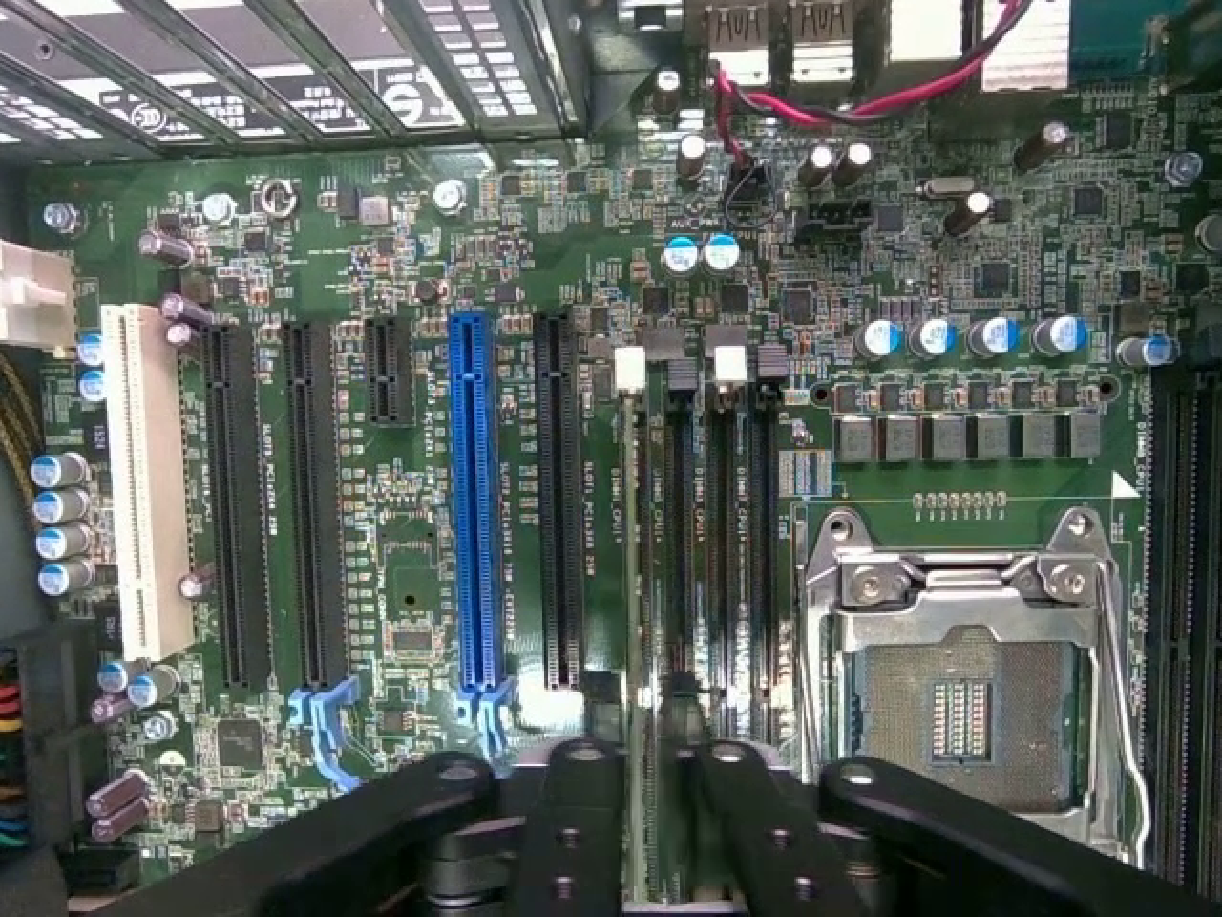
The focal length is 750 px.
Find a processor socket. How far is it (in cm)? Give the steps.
Location: (965, 698)
Endpoints: (802, 685), (1123, 685)
Size in the image = 1123 - 802 = 321 px
True size: about 7.4 cm
Distance from the camera = focal length * true size / size in the image = 750 * 7.4 / 321 = 17.3 cm
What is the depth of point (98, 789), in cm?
19.4
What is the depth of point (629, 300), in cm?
18.2
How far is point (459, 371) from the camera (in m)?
0.176
